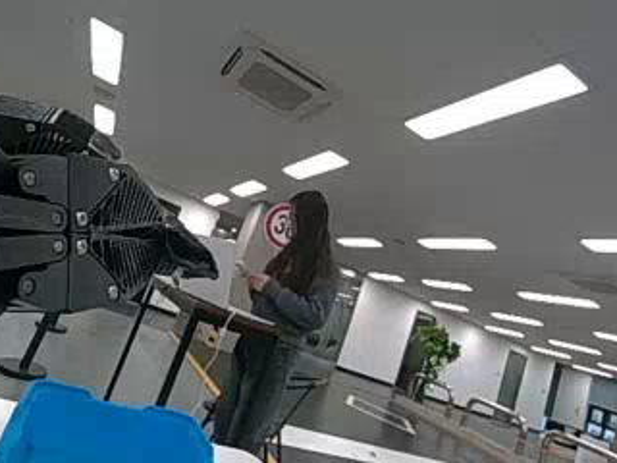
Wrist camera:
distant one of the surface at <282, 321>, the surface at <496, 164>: surface at <496, 164>
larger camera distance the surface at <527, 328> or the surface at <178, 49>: surface at <527, 328>
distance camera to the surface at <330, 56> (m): 2.81
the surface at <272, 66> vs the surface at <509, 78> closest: surface at <509, 78>
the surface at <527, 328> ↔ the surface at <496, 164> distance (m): 4.46
